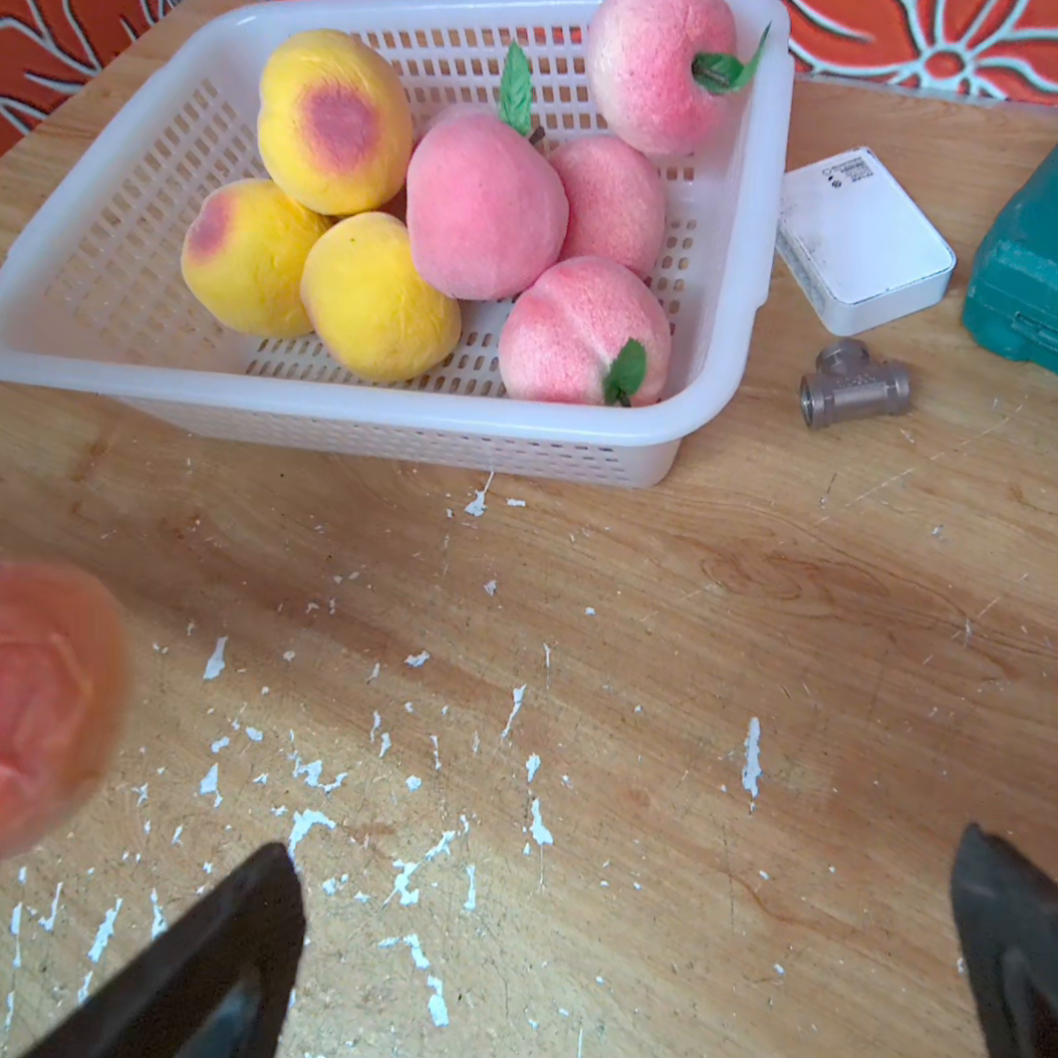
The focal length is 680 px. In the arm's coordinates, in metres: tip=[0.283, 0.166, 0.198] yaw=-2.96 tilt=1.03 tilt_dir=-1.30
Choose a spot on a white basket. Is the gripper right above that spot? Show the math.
White basket: pixel (83, 318)
Where the gripper would land: (697, 916)
Offset right in the picture ~ -0.295 m
Offset up in the picture ~ 0.237 m
Picture right, in the arm's axes = (cos(yaw), sin(yaw)) = (cos(-2.96), sin(-2.96)) = (-0.984, -0.181)
Picture up, in the arm's axes = (-sin(yaw), cos(yaw)) = (0.181, -0.984)
Move = offset right * picture right + offset up * picture up = -0.295 * (-0.984, -0.181) + 0.237 * (0.181, -0.984) = (0.333, -0.180) m
Target = tip + move = (0.283, 0.166) + (0.333, -0.180) = (0.616, -0.014) m
Length of the move = sqrt(0.333**2 + (-0.180)**2) = 0.379 m
Lined up (within 0.02 m)? 0.379 >= 0.02, so no
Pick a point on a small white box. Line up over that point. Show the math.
Small white box: pixel (866, 256)
Where the gripper would land: (697, 916)
Offset right in the picture ~ 0.103 m
Offset up in the picture ~ 0.284 m
Picture right, in the arm's axes = (cos(yaw), sin(yaw)) = (cos(-2.96), sin(-2.96)) = (-0.984, -0.181)
Picture up, in the arm's axes = (-sin(yaw), cos(yaw)) = (0.181, -0.984)
Move = offset right * picture right + offset up * picture up = 0.103 * (-0.984, -0.181) + 0.284 * (0.181, -0.984) = (-0.050, -0.298) m
Target = tip + move = (0.283, 0.166) + (-0.050, -0.298) = (0.233, -0.132) m
Length of the move = sqrt((-0.050)**2 + (-0.298)**2) = 0.302 m
Lined up to begin with (within 0.02 m)? 0.302 >= 0.02, so no
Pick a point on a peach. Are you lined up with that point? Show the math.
Peach: pixel (585, 310)
Where the gripper would land: (697, 916)
Offset right in the picture ~ -0.036 m
Offset up in the picture ~ 0.209 m
Picture right, in the arm's axes = (cos(yaw), sin(yaw)) = (cos(-2.96), sin(-2.96)) = (-0.984, -0.181)
Picture up, in the arm's axes = (-sin(yaw), cos(yaw)) = (0.181, -0.984)
Move = offset right * picture right + offset up * picture up = -0.036 * (-0.984, -0.181) + 0.209 * (0.181, -0.984) = (0.073, -0.199) m
Target = tip + move = (0.283, 0.166) + (0.073, -0.199) = (0.356, -0.033) m
Length of the move = sqrt(0.073**2 + (-0.199)**2) = 0.212 m
Lined up (within 0.02 m)? 0.212 >= 0.02, so no
